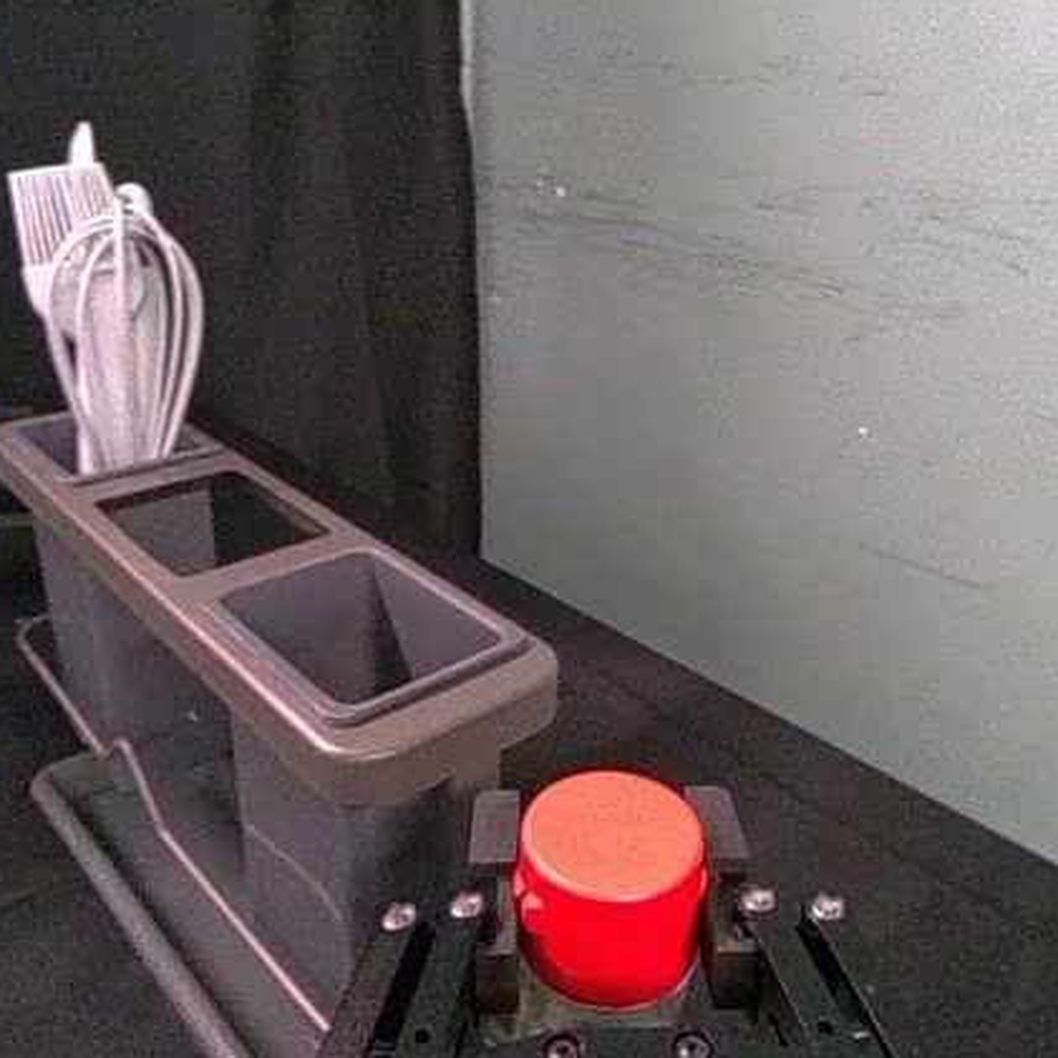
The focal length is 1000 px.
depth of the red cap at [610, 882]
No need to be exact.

about 0.13 m

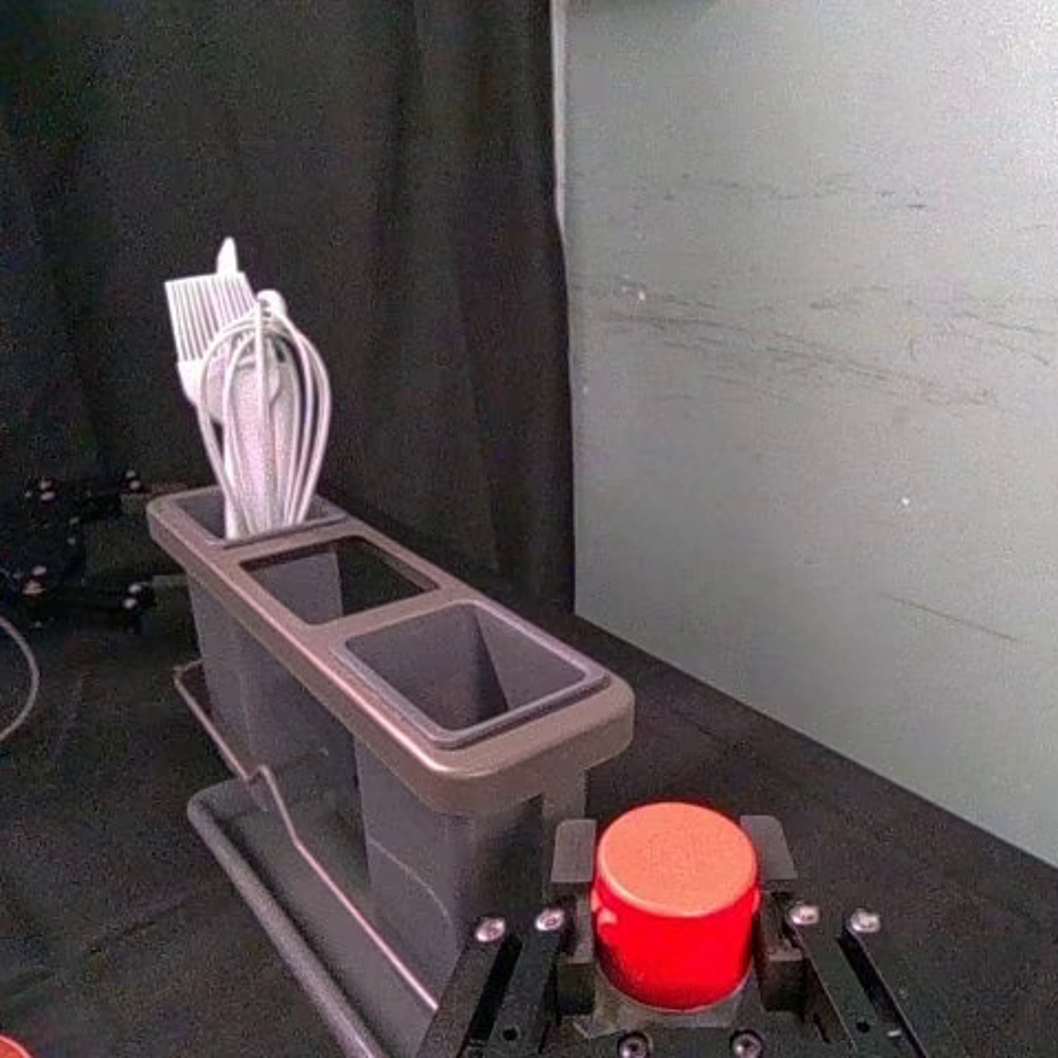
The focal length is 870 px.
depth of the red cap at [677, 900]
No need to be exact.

about 0.13 m

